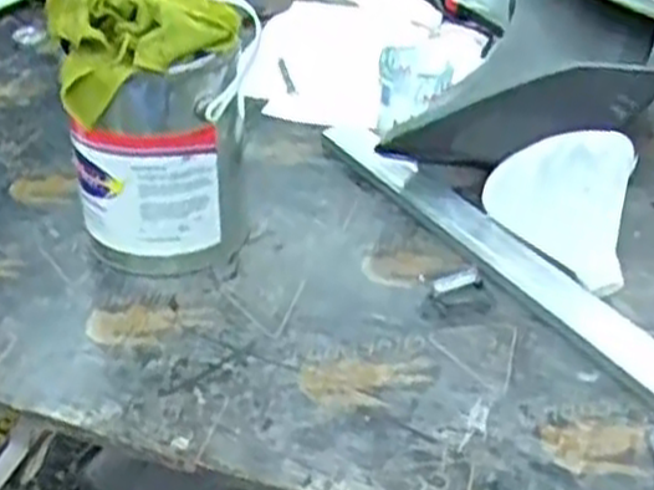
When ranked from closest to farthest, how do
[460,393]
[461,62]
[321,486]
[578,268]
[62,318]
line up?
1. [321,486]
2. [460,393]
3. [62,318]
4. [578,268]
5. [461,62]

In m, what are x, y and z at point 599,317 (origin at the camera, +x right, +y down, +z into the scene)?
(0.247, 0.066, 0.856)

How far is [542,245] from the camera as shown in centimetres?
95.6

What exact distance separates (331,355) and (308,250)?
166 mm

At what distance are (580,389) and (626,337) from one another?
107 mm

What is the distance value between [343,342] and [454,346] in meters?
0.097

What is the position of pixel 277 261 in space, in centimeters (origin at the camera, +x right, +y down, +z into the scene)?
(-4.9, 1.7, 93.7)

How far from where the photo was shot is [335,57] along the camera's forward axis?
1327 millimetres

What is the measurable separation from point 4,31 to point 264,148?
0.569 metres

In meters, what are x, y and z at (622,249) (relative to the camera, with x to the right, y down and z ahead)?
(0.294, 0.004, 0.938)

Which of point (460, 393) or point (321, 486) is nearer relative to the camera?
point (321, 486)

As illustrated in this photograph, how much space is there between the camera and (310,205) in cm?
101.4

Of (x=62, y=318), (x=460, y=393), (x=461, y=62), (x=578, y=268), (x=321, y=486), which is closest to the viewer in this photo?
(x=321, y=486)

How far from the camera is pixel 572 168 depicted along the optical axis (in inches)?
34.68

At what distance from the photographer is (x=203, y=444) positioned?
2.398 ft

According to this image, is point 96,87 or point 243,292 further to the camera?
point 243,292

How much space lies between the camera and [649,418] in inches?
29.25

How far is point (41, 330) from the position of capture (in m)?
0.843

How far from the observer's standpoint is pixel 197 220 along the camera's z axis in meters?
0.892

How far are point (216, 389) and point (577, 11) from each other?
2.476ft

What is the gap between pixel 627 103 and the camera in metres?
1.103

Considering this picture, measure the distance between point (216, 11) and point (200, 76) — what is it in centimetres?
6.8
